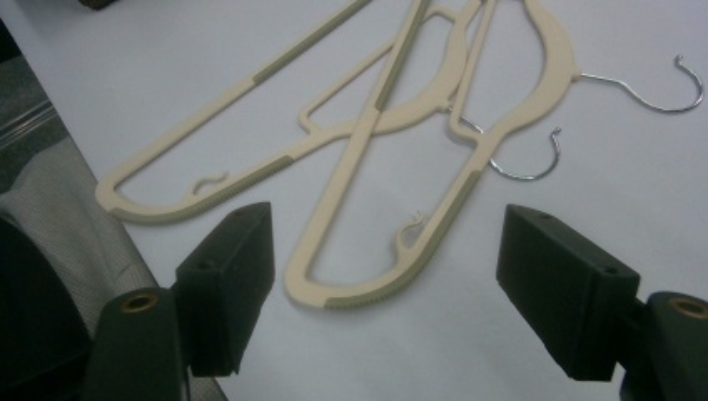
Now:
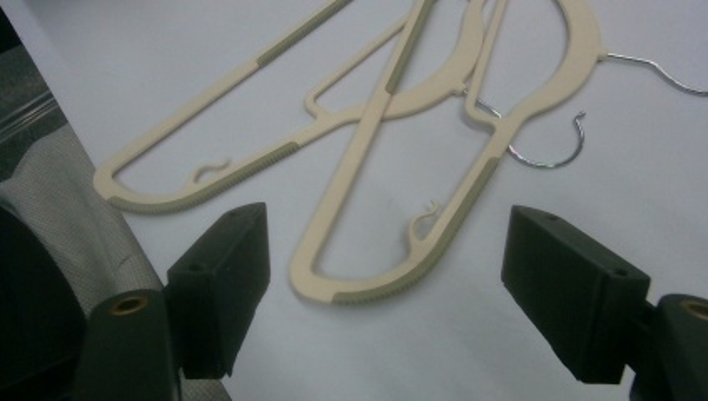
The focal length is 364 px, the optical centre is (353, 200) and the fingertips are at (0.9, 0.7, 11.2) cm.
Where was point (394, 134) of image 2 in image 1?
[383, 148]
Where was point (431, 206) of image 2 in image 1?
[418, 216]
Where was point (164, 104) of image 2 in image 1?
[164, 119]
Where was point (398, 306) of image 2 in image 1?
[387, 310]
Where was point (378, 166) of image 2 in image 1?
[368, 178]
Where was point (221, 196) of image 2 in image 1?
[219, 207]
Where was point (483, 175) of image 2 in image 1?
[466, 187]
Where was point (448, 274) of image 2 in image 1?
[434, 280]
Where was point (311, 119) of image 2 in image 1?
[304, 134]
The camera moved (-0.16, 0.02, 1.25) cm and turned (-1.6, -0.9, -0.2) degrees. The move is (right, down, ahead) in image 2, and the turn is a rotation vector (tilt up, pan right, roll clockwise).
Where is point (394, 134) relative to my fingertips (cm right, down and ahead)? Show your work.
Same point in image 1: (383, 148)
Lens distortion: small
With the camera's turn undone = (383, 148) rotated by (1.6, 0.9, 0.2) degrees = (389, 138)
Disparity in x = 389 − 394 = -5 px, too small to triangulate
Depth by eye ≈ 22.7 cm
Right of the camera = (x − centre x) × depth / focal length = (394 − 353) × 22.7 / 364 = 2.6 cm
Down from the camera = (y − centre y) × depth / focal length = (134 − 200) × 22.7 / 364 = -4.1 cm
Offset = (right, down, depth) − fingertips = (2.6, -4.1, 22.7) − (0.9, 0.7, 11.2) = (1.7, -4.8, 11.5) cm
Would closing now pinch that exact spot? no
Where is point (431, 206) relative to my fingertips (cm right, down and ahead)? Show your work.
Same point in image 1: (418, 216)
Lens distortion: small
With the camera's turn undone = (418, 216) rotated by (1.6, 0.9, 0.2) degrees = (424, 206)
Disparity in x = 424 − 431 = -7 px, too small to triangulate
Depth by eye ≈ 20.5 cm
Right of the camera = (x − centre x) × depth / focal length = (431 − 353) × 20.5 / 364 = 4.4 cm
Down from the camera = (y − centre y) × depth / focal length = (206 − 200) × 20.5 / 364 = 0.3 cm
Offset = (right, down, depth) − fingertips = (4.4, 0.3, 20.5) − (0.9, 0.7, 11.2) = (3.5, -0.4, 9.3) cm
Would closing now pinch that exact spot? no
